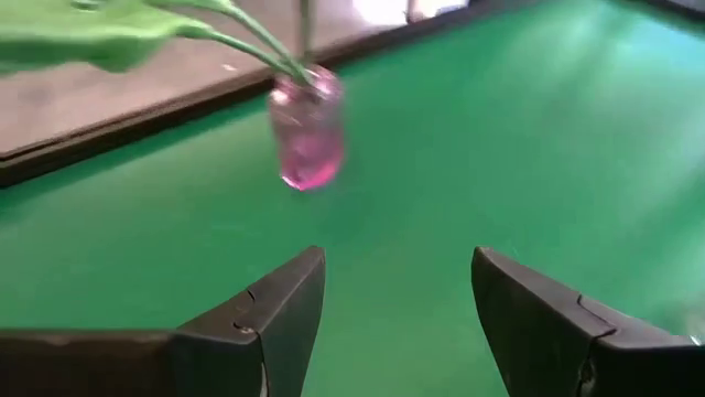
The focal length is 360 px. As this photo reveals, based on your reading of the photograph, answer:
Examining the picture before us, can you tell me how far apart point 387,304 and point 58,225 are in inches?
10.06

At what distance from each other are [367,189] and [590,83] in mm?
299

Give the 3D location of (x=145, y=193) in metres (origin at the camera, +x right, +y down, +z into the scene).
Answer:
(-0.172, -0.007, 0.291)

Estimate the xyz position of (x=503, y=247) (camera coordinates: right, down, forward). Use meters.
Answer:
(0.109, 0.033, 0.262)

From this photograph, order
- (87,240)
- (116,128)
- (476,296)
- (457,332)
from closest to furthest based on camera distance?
(476,296) < (457,332) < (87,240) < (116,128)

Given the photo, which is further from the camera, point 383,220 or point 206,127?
point 206,127

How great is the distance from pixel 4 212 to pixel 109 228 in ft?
0.293

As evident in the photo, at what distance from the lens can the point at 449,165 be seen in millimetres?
314

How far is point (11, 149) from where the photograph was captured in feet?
0.998

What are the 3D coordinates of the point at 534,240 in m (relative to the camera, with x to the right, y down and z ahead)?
(0.134, 0.029, 0.266)

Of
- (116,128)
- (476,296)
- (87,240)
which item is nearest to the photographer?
(476,296)

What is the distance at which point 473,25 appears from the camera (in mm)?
479

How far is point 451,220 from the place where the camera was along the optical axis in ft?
0.911

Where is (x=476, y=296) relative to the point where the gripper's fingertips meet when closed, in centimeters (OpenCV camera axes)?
(2.1, 0.5, -1.8)

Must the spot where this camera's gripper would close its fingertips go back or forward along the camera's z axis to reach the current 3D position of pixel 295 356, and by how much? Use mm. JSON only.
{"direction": "back", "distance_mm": 31}

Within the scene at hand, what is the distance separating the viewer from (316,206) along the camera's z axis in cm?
28.5

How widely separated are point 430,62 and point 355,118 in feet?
0.452

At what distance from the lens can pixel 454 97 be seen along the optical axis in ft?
1.236

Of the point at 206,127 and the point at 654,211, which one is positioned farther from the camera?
the point at 206,127

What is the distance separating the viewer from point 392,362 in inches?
8.34

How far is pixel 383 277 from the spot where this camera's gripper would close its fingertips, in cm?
14.1

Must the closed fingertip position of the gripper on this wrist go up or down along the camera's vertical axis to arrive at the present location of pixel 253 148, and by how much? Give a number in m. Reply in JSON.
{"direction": "up", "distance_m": 0.068}

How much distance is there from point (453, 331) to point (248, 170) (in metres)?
0.207

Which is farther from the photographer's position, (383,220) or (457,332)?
(383,220)

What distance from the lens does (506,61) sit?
0.423m

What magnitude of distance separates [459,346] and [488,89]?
283mm

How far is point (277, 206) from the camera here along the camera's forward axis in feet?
0.932
